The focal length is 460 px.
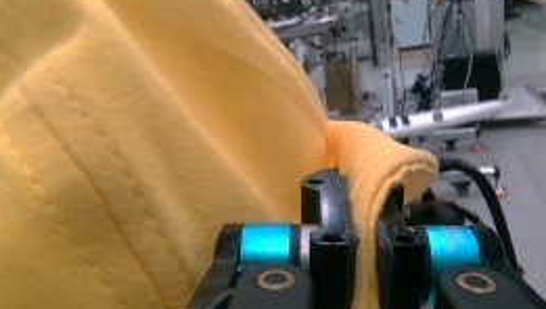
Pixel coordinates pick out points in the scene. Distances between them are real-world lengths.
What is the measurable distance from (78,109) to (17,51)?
1.74 inches

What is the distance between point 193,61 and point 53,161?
0.197 feet

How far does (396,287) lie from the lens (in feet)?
0.265

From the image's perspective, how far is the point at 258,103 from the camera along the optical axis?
15.2cm

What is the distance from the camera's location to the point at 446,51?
270.5cm

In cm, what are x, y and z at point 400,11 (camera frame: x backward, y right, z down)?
(-368.0, 103.5, -115.1)

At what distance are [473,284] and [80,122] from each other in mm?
83

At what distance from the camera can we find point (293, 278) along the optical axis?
7.2 cm

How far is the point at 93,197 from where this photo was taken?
9.7 centimetres

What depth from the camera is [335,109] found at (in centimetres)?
336.5

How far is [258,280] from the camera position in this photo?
0.236ft

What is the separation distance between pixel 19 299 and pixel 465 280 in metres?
0.087

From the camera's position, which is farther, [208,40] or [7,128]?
[208,40]

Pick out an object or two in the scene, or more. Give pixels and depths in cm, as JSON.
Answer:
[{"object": "hat", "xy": [67, 199], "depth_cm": 9.6}]

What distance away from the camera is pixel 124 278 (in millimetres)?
99

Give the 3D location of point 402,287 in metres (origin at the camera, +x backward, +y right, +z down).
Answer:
(-0.081, 0.024, 0.025)

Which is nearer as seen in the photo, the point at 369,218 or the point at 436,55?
the point at 369,218

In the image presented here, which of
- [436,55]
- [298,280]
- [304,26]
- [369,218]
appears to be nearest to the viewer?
[298,280]
